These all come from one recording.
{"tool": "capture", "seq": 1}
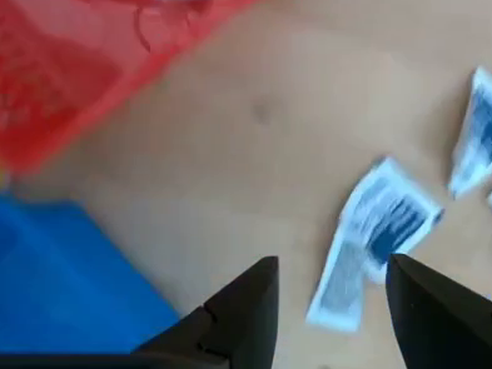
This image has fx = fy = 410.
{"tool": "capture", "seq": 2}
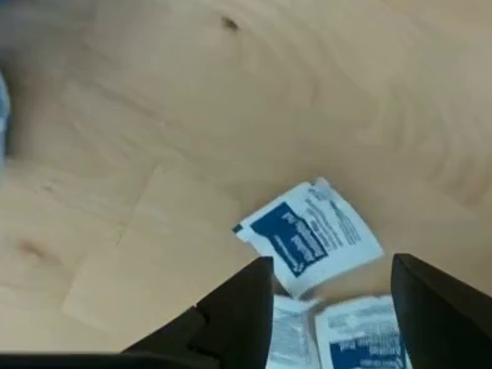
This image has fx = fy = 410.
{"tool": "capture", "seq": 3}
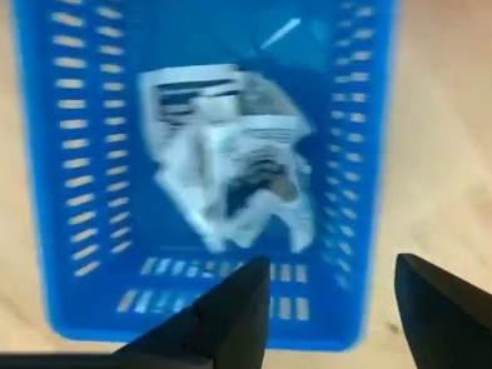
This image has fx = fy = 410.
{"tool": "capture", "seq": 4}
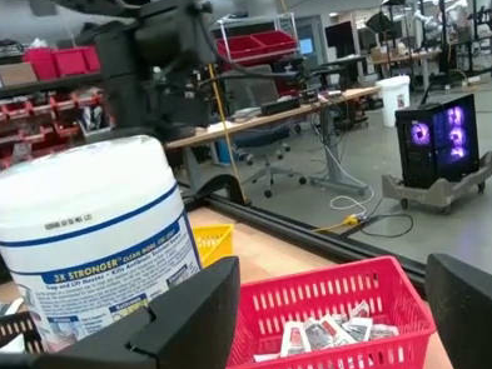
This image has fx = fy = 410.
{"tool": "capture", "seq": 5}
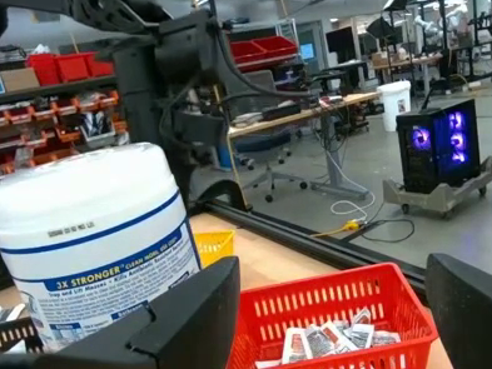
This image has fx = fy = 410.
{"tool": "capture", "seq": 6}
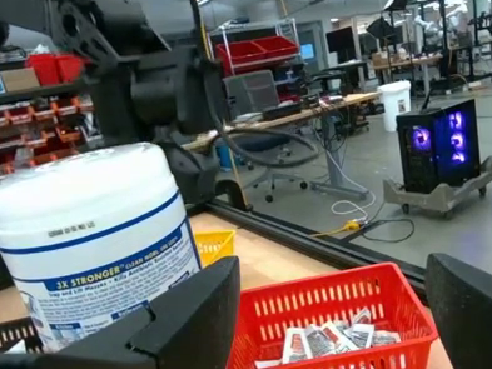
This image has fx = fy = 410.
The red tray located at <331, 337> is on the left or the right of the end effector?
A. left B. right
B
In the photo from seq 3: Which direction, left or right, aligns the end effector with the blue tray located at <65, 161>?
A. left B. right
A
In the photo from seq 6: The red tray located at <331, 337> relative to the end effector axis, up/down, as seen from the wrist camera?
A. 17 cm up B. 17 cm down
B
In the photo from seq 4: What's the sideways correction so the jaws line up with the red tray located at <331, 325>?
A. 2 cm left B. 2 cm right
B
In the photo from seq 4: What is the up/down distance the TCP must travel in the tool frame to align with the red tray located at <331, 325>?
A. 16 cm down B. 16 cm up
A
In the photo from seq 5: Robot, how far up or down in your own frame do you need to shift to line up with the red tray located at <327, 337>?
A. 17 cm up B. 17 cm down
B
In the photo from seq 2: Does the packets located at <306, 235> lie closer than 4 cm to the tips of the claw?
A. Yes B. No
B
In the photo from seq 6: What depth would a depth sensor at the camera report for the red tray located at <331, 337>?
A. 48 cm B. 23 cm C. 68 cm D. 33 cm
D
